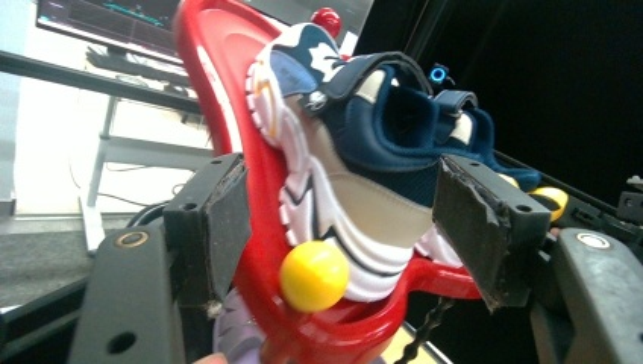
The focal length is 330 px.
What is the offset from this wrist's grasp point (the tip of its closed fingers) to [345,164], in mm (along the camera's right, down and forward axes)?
(8, -5, 75)

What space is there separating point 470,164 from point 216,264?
7.8 centimetres

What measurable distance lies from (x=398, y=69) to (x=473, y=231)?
14.1cm

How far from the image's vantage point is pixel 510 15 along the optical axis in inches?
50.20

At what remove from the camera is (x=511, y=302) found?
79 millimetres

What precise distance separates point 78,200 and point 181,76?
2.620ft

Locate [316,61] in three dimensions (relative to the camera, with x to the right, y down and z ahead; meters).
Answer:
(-0.004, -0.086, 0.235)

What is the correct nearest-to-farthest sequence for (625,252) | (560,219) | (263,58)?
(625,252), (263,58), (560,219)

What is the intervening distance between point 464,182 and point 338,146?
0.329ft

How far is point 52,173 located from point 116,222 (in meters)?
0.459

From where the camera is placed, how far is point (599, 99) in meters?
1.061

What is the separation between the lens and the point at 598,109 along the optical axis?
1062 mm

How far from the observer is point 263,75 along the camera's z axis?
0.796 ft

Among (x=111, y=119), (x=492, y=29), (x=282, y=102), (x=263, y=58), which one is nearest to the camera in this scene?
(x=282, y=102)

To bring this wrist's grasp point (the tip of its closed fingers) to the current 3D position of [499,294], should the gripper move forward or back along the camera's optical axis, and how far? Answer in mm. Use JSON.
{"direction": "back", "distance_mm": 29}

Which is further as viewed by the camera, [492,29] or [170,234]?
[492,29]

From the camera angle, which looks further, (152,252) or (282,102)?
(282,102)

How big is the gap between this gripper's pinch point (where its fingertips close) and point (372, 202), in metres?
0.071

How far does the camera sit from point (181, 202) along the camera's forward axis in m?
0.075

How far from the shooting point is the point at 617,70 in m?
1.031

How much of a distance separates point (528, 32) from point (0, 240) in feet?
6.999

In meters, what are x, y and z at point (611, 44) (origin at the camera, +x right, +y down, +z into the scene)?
(0.926, -0.438, 1.043)

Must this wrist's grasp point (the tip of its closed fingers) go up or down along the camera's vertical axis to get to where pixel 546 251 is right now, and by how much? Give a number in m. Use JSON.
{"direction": "down", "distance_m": 0.020}

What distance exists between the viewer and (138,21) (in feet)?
4.446

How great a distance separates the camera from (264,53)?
0.256 metres

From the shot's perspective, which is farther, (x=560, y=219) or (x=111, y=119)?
(x=111, y=119)

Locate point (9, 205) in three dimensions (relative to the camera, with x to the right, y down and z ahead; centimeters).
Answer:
(-127.4, 9.5, 133.6)
